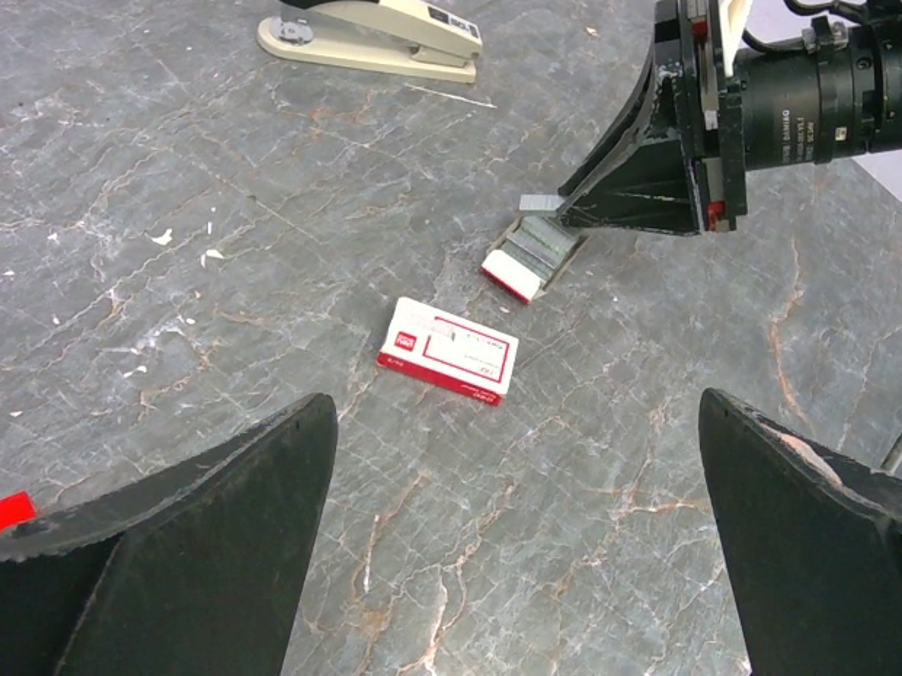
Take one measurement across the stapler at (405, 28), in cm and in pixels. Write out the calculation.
Actual span ~ 13.9 cm
Edges: (280, 12), (481, 39)
Apparent span = sqrt((481 - 280)**2 + (39 - 12)**2) = 203 px
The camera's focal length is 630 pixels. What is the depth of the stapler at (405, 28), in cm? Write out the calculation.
Distance = focal length * actual span / apparent span = 630 * 13.9 / 203 = 43.1 cm
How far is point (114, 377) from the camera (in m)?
0.274
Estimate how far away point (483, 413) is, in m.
0.329
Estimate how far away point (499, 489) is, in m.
0.310
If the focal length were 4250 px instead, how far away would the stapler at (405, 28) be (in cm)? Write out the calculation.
Distance = focal length * actual span / apparent span = 4250 * 13.9 / 203 = 291.0 cm
